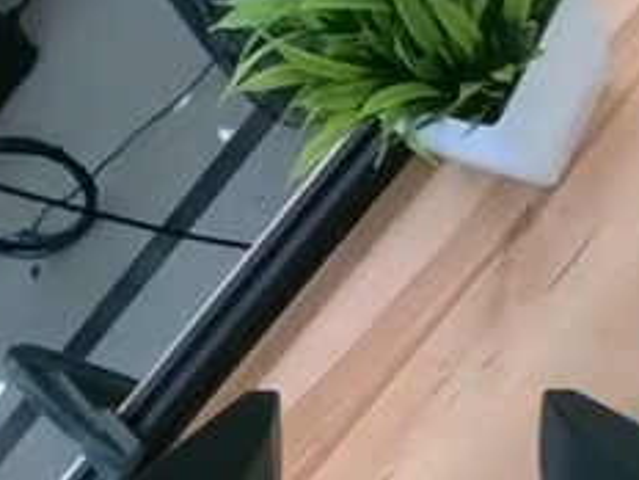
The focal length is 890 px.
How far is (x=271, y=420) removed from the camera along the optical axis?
9.7 centimetres

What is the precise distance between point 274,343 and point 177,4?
1.233 metres

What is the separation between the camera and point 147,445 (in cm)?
40.7

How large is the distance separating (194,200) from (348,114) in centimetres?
143.2

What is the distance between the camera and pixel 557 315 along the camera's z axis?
335 millimetres

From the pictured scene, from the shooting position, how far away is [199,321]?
16.27 inches

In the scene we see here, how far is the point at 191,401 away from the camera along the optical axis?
412mm

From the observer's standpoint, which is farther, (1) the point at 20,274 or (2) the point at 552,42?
(1) the point at 20,274

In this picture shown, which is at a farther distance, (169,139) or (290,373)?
(169,139)

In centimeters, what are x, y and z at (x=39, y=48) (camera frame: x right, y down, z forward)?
(-65.4, -44.6, 212.0)

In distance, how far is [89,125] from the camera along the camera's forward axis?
191.6 cm

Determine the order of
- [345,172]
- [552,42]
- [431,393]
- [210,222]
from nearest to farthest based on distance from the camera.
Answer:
[552,42], [431,393], [345,172], [210,222]

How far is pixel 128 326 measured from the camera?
5.486 ft

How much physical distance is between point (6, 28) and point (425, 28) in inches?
75.79

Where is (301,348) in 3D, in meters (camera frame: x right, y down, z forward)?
(-0.008, 0.049, 0.396)

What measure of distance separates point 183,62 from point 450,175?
4.983 ft

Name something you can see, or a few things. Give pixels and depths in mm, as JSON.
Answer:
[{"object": "white pot", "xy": [538, 100], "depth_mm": 310}]

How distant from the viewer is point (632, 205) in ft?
1.100
